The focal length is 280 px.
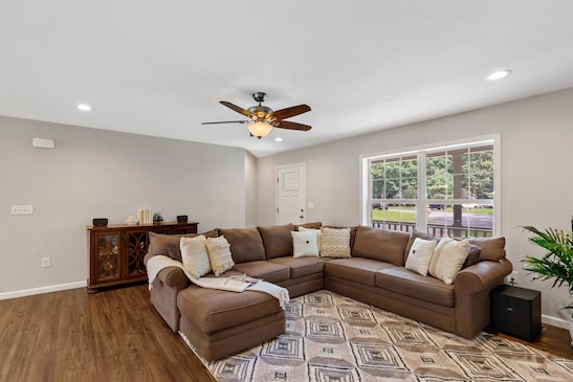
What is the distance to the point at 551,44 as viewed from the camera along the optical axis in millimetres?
2167

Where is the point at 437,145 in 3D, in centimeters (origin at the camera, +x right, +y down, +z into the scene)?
(209, -62, 401)

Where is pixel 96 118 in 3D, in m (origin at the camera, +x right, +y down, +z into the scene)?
(-2.65, -1.00, 3.81)

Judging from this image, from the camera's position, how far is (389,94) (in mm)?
3090

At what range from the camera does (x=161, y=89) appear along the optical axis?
2.83 meters

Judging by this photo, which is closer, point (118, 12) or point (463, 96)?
point (118, 12)

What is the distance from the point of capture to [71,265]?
13.3 feet

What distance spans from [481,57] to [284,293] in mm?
2583

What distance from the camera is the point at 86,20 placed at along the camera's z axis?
67.9 inches

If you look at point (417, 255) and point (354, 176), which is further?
point (354, 176)

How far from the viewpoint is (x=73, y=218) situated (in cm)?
409

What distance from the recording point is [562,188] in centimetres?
305

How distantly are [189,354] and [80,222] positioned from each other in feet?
10.2

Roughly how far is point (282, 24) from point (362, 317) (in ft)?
9.73

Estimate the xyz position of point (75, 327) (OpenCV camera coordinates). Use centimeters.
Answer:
(-223, 144, 279)

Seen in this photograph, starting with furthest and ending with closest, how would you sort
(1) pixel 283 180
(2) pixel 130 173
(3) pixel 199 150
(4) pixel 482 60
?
1. (1) pixel 283 180
2. (3) pixel 199 150
3. (2) pixel 130 173
4. (4) pixel 482 60

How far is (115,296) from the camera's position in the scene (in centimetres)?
370

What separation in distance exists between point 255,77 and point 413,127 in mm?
2766

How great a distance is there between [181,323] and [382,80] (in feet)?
9.94

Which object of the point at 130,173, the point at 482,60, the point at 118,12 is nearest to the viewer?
the point at 118,12

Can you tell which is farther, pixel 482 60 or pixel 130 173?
pixel 130 173

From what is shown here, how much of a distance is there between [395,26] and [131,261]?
174 inches

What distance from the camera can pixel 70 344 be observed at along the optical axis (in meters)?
2.43
